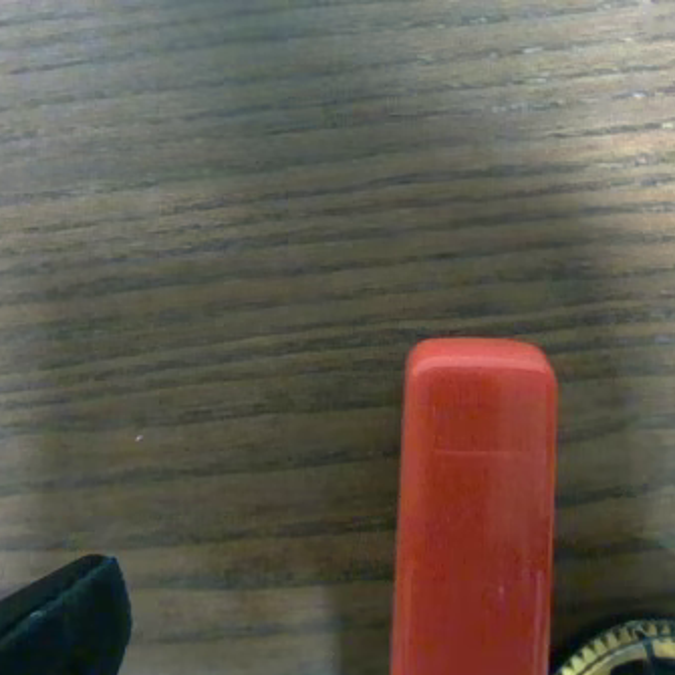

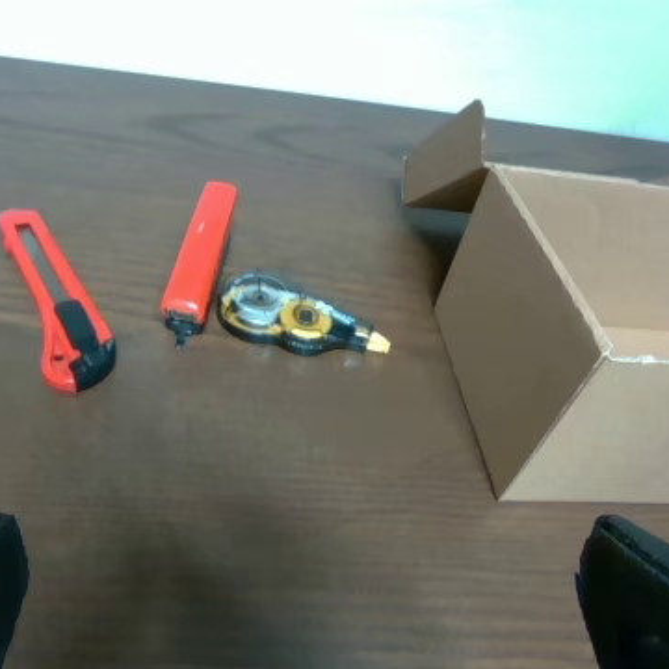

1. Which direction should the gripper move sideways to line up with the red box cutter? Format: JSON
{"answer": "left"}
